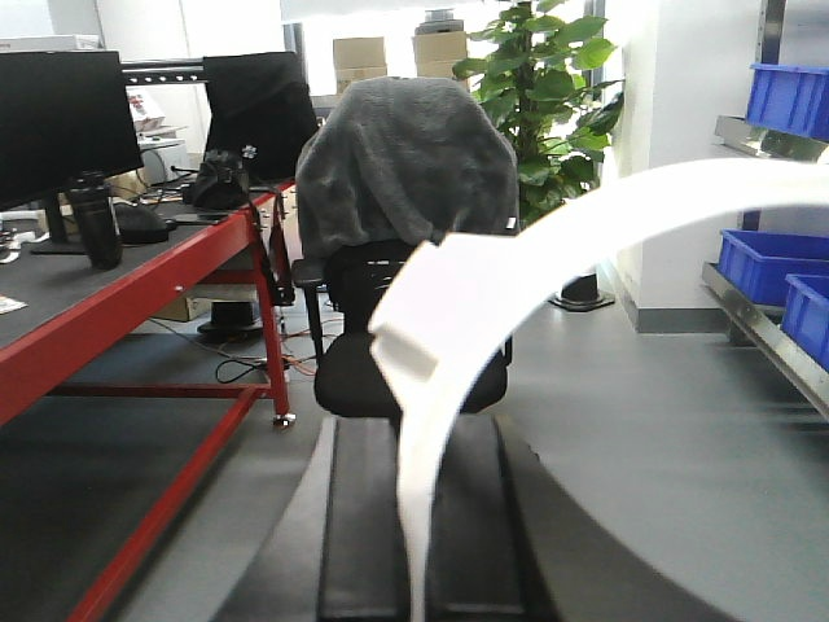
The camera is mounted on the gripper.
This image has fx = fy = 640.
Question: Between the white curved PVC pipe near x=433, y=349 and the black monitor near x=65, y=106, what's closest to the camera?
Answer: The white curved PVC pipe.

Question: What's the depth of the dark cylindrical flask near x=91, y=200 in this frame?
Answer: 136.0 cm.

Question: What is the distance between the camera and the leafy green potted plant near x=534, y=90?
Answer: 261.0 cm.

